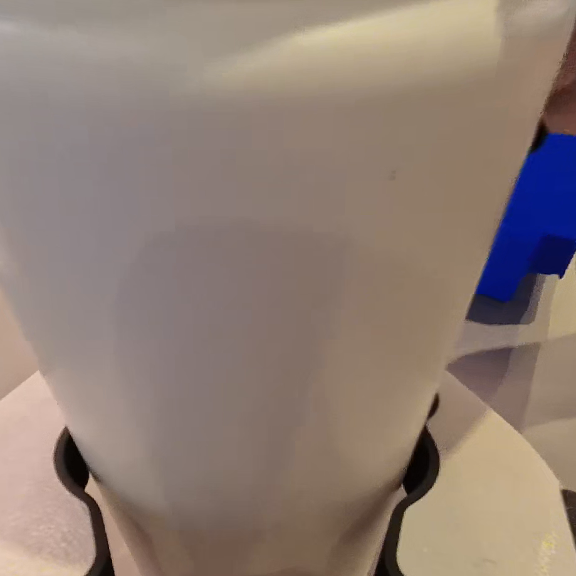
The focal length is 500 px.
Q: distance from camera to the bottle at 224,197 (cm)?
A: approximately 4.7 cm
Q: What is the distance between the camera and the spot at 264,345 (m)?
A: approximately 0.057 m
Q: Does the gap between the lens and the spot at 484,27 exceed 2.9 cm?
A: yes
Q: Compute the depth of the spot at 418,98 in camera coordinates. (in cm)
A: approximately 4.7 cm
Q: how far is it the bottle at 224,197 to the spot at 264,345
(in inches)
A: approximately 0.7 in
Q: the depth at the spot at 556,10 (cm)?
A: approximately 5.2 cm
